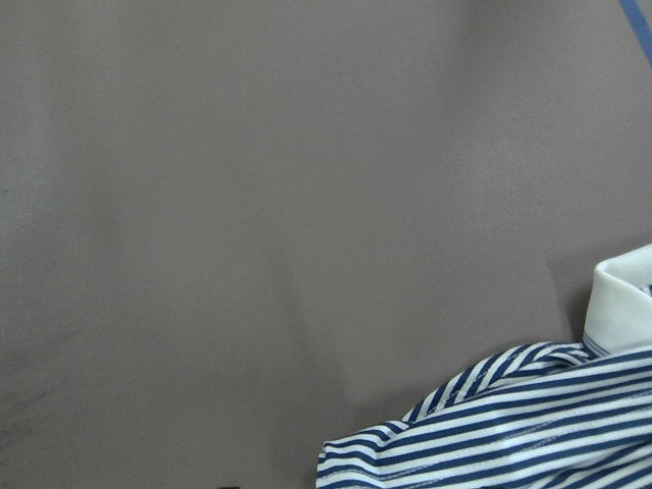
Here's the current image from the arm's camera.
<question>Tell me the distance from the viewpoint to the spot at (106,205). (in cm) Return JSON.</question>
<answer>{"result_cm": 26.5}</answer>
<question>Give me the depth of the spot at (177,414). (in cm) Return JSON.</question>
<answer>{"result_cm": 22.9}</answer>
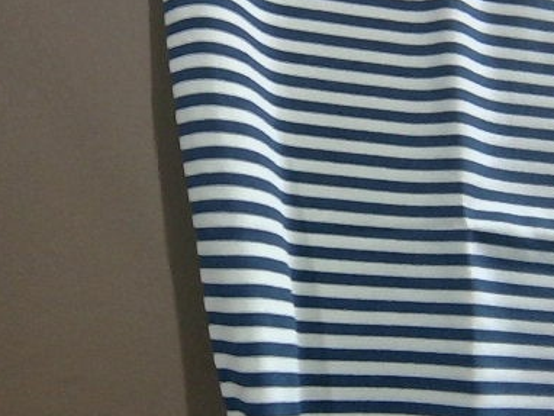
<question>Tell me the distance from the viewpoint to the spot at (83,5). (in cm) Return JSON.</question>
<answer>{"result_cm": 17.4}</answer>
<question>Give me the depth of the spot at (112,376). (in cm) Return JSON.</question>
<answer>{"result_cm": 16.8}</answer>
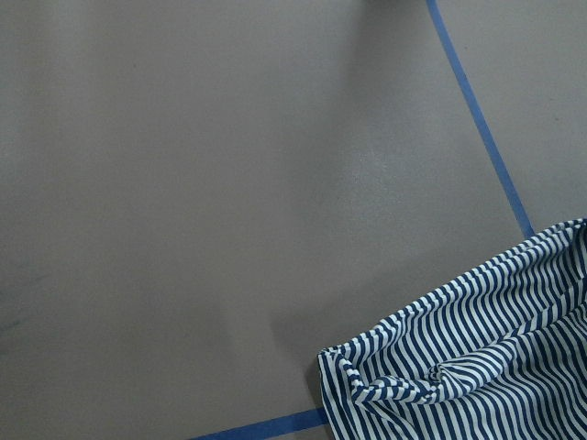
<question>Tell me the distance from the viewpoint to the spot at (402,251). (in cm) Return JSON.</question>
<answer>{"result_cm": 31.3}</answer>
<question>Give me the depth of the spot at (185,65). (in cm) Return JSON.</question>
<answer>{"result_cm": 35.2}</answer>
